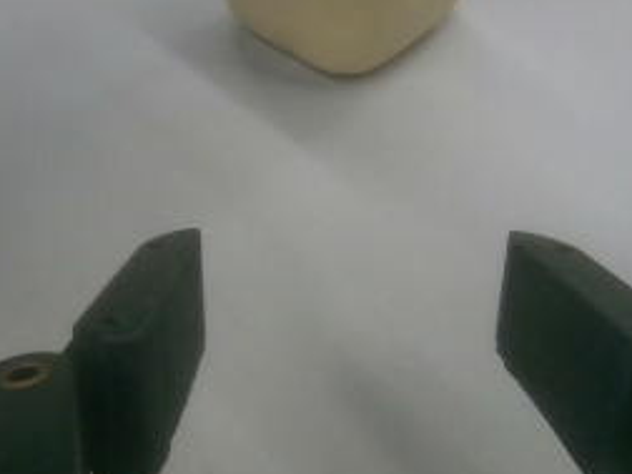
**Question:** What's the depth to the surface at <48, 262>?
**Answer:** Its depth is about 7.0 inches.

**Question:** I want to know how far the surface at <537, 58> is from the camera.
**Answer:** Maybe 9.0 inches.

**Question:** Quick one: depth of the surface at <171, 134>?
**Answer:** Depth: 8.2 inches.

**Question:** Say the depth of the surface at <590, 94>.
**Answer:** The depth is 8.4 inches.

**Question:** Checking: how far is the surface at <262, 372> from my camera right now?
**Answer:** 6.1 inches.

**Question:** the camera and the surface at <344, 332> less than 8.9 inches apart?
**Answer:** yep

